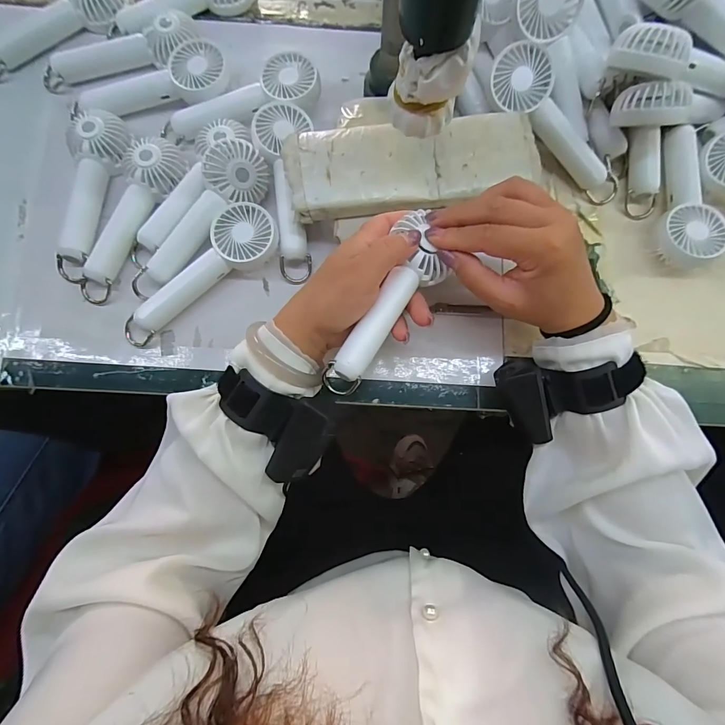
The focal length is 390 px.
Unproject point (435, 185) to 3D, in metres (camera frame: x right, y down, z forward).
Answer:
(0.063, -0.152, 0.331)

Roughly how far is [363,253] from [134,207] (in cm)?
23.8

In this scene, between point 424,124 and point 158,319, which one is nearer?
point 424,124

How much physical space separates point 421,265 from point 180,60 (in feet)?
1.065

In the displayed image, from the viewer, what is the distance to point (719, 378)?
13.89 inches

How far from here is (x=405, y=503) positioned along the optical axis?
20.70 inches

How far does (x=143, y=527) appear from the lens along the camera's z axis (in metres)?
0.276

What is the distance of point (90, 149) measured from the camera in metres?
0.358

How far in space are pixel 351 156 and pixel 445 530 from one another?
45.7 centimetres

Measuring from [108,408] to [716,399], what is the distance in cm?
82.9

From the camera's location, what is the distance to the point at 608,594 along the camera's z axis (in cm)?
28.9

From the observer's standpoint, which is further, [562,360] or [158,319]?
[158,319]

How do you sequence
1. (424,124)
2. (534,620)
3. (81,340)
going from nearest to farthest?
(534,620)
(424,124)
(81,340)

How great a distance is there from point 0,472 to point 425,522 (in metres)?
0.550

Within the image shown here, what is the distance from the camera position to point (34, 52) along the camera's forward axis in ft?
1.312

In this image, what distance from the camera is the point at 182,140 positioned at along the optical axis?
38.3 cm

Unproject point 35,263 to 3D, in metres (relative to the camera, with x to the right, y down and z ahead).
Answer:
(-0.310, -0.094, 0.366)

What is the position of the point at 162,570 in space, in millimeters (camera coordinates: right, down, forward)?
(-135, 140, 261)

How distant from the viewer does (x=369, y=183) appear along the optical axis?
32.8 centimetres

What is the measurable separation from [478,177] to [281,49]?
0.279 meters

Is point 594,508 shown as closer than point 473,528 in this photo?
Yes

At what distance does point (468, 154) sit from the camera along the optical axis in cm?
33.5

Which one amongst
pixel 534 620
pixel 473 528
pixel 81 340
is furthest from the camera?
pixel 473 528
